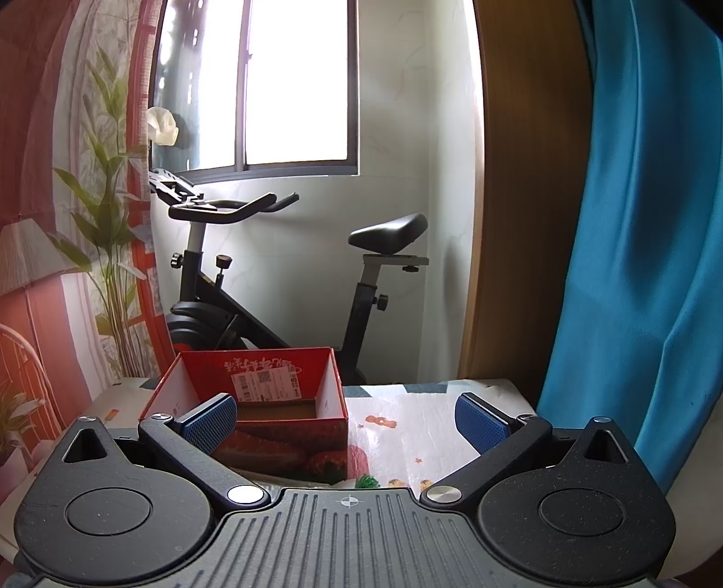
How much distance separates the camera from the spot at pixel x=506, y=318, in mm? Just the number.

768

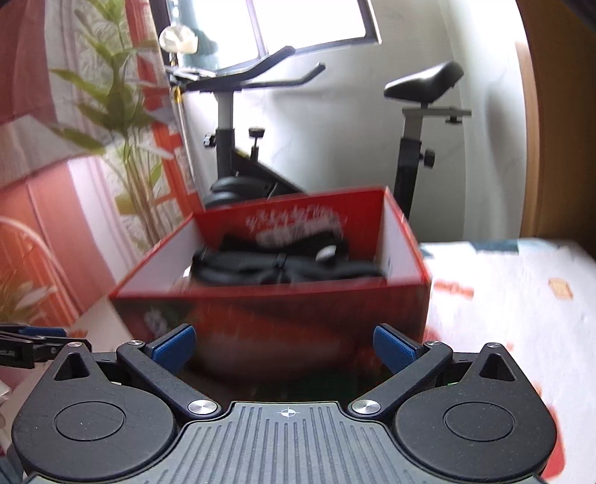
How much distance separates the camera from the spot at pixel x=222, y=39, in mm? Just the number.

1096

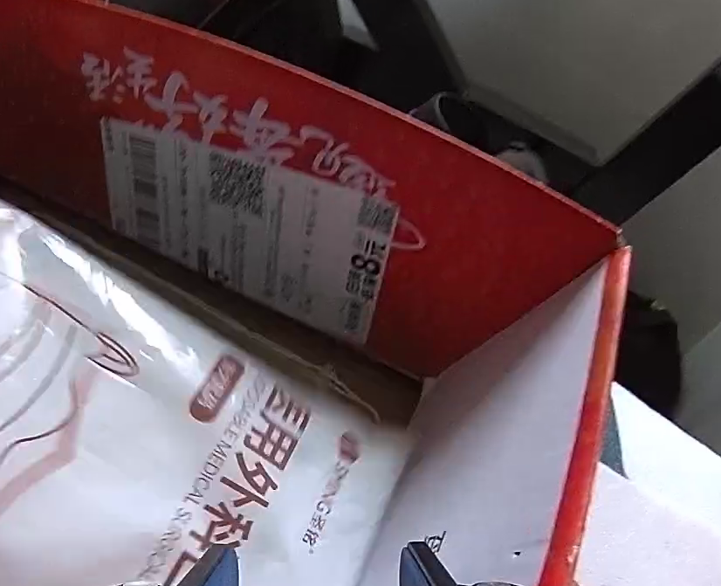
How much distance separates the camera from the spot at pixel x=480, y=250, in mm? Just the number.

238

